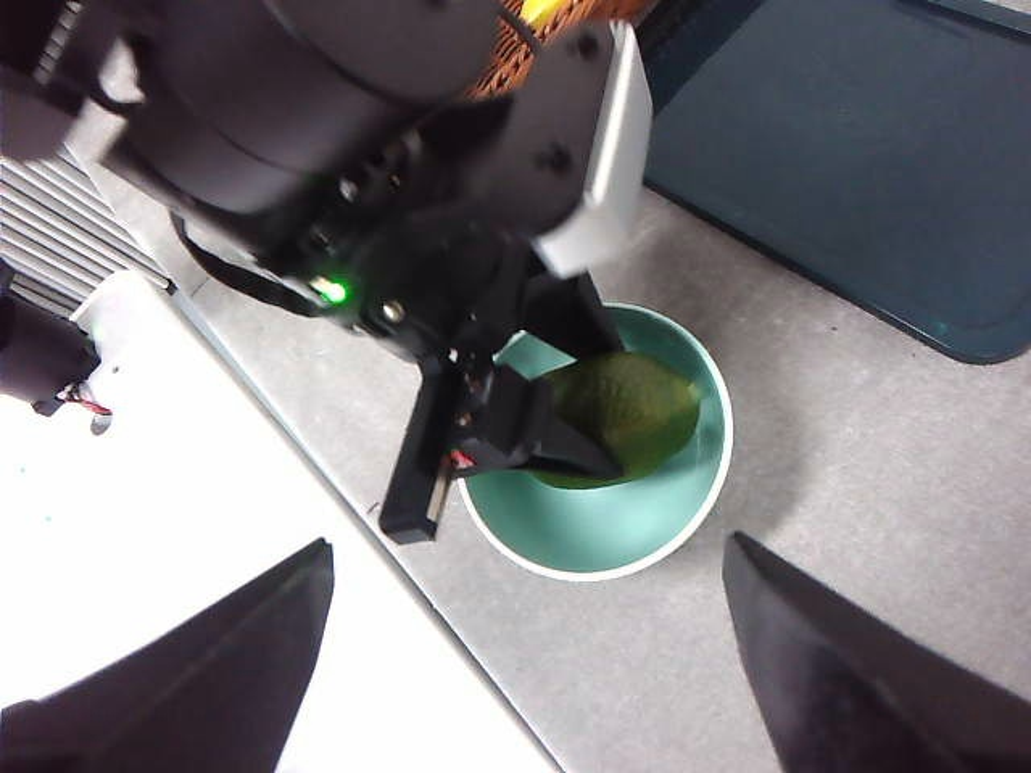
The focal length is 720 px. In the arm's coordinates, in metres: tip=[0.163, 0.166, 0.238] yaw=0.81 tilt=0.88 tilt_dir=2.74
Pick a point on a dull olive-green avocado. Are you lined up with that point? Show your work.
Dull olive-green avocado: pixel (629, 401)
Where the gripper would land if it went straight down: (728, 659)
Gap right in the picture ≈ -0.016 m
Gap up in the picture ≈ 0.086 m
Picture right, in the arm's axes = (cos(yaw), sin(yaw)) = (cos(0.81), sin(0.81)) = (0.689, 0.724)
Picture up, in the arm's axes = (-sin(yaw), cos(yaw)) = (-0.724, 0.689)
Move = gap right × picture right + gap up × picture up = -0.016 × (0.689, 0.724) + 0.086 × (-0.724, 0.689) = (-0.073, 0.048) m
New position = tip + move = (0.163, 0.166) + (-0.073, 0.048) = (0.090, 0.214) m
Length of the move = √((-0.073)² + 0.048²) = 0.087 m
Lined up (within 0.02 m)? 0.087 ≥ 0.02, so no
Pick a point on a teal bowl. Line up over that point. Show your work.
Teal bowl: pixel (606, 532)
Where the gripper would land if it went straight down: (728, 659)
Gap right in the picture ≈ -0.046 m
Gap up in the picture ≈ 0.053 m
Picture right, in the arm's axes = (cos(yaw), sin(yaw)) = (cos(0.81), sin(0.81)) = (0.689, 0.724)
Picture up, in the arm's axes = (-sin(yaw), cos(yaw)) = (-0.724, 0.689)
Move = gap right × picture right + gap up × picture up = -0.046 × (0.689, 0.724) + 0.053 × (-0.724, 0.689) = (-0.070, 0.003) m
New position = tip + move = (0.163, 0.166) + (-0.070, 0.003) = (0.093, 0.169) m
Length of the move = √((-0.070)² + 0.003²) = 0.070 m
Lined up before the move (within 0.02 m)? 0.070 ≥ 0.02, so no
